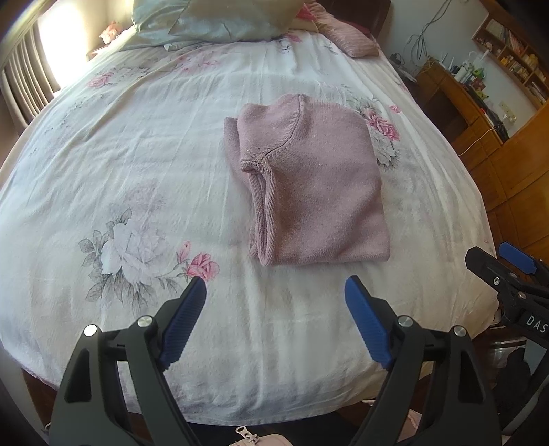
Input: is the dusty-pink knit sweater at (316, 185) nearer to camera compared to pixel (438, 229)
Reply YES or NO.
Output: YES
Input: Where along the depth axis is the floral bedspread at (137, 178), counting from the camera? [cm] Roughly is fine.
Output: 30 cm
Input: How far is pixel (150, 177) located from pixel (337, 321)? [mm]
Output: 375 mm
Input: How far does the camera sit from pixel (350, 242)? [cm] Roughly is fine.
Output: 28 cm
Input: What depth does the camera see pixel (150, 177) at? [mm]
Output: 304 mm
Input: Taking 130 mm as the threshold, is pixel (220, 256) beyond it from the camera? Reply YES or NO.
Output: YES
